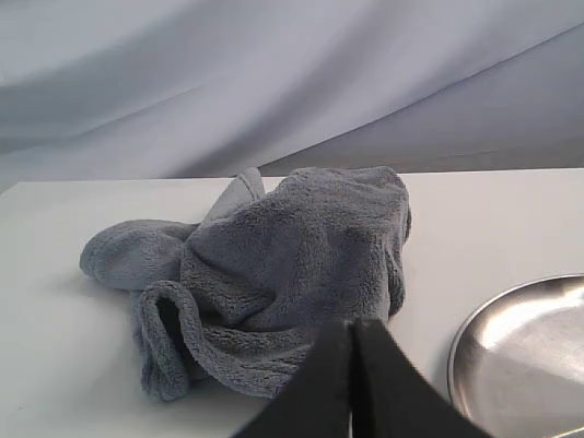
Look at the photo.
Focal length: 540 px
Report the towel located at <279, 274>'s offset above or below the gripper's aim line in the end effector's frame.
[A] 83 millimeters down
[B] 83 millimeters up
A
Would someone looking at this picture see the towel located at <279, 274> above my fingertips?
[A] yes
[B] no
A
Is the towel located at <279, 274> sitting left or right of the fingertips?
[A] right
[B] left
B
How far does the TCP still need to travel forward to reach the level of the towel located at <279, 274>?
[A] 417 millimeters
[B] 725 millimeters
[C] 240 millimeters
C
